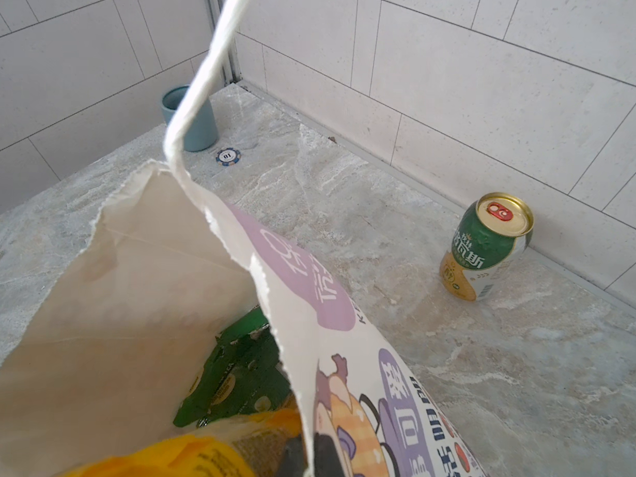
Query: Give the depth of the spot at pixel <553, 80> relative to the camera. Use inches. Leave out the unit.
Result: 14.7
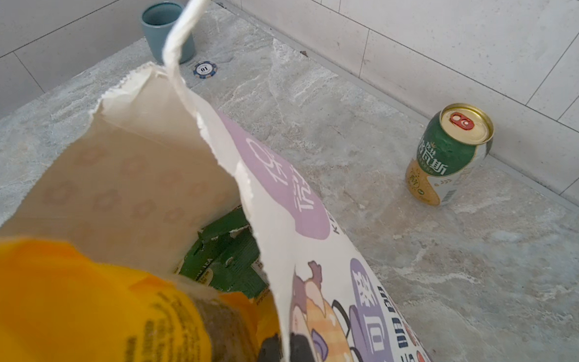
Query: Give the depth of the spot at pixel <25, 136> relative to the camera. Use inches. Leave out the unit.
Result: 19.5
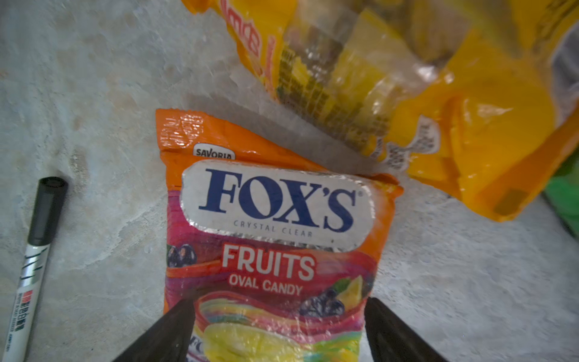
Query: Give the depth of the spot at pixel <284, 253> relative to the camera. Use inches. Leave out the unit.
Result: 3.9
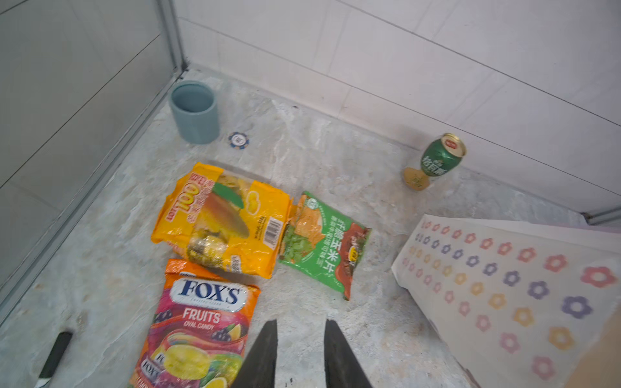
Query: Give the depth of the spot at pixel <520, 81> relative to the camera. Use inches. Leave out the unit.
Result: 16.7
